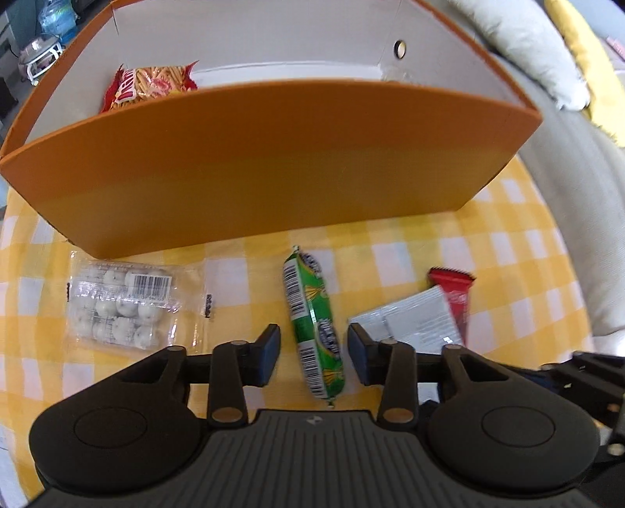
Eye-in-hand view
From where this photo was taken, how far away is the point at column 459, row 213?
222 millimetres.

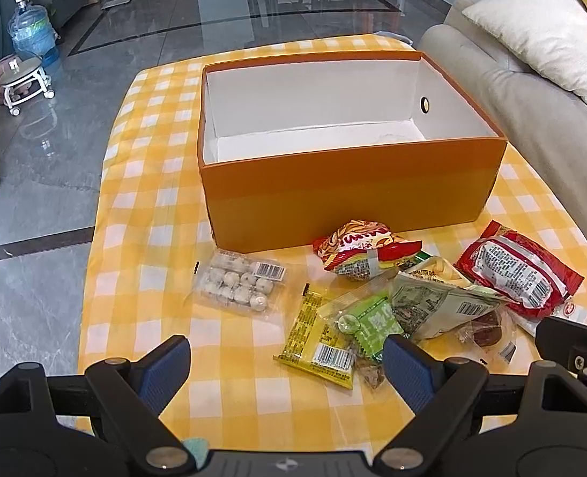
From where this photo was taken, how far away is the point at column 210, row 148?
427 millimetres.

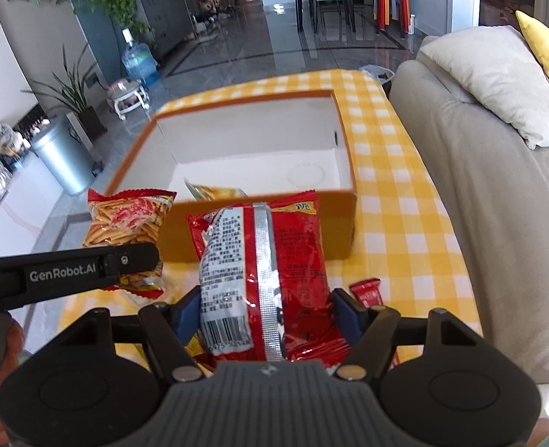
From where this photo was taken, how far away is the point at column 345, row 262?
326 millimetres.

